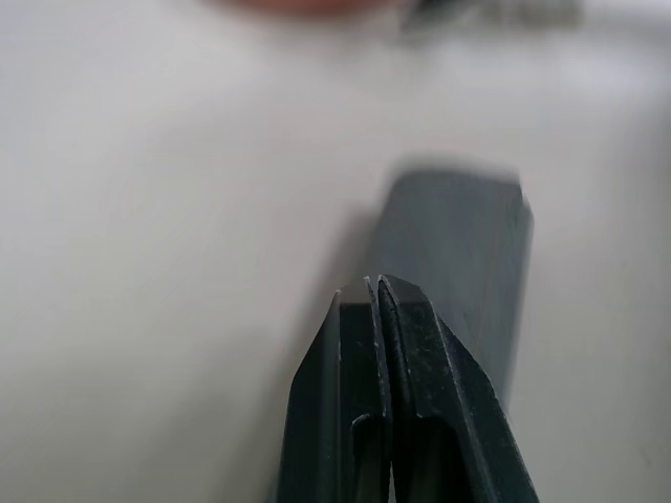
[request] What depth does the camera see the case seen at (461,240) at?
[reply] 14.2 centimeters.
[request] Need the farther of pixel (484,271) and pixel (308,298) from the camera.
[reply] Pixel (308,298).
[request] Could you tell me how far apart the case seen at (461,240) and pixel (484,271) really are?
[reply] 1.3 centimeters.
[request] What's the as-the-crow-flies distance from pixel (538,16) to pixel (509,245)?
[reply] 23.4 centimeters.
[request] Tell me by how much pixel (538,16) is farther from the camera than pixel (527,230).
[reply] 12.6 centimeters.
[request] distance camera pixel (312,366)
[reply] 6.6 centimeters.
